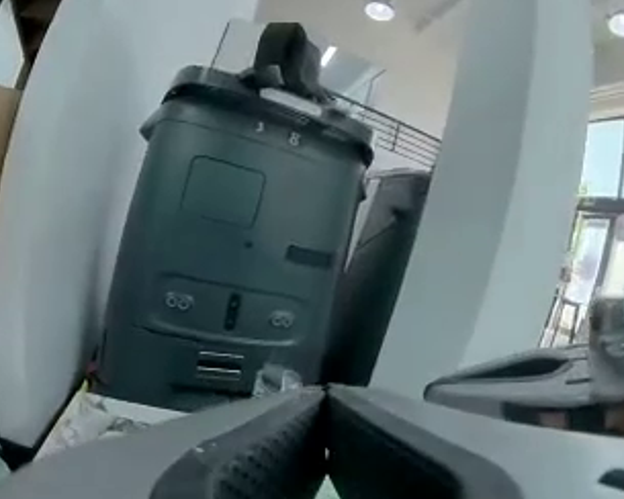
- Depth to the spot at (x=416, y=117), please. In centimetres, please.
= 540.3
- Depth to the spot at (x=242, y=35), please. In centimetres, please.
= 169.5
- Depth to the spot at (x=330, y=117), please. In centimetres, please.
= 61.0
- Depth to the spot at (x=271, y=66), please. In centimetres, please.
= 52.6
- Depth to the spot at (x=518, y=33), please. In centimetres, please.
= 44.5
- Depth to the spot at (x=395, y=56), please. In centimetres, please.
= 490.1
